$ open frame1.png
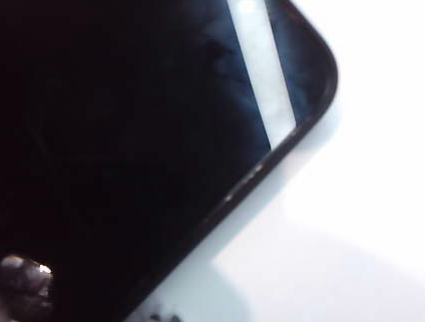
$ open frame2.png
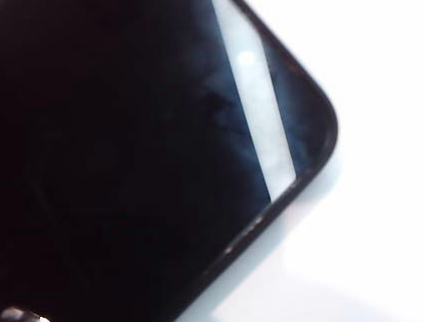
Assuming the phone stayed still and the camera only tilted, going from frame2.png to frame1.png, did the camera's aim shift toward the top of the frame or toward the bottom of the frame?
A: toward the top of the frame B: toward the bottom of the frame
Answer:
B
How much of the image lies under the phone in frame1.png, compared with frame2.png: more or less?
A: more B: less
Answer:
A
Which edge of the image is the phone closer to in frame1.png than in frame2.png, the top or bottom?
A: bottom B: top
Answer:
B
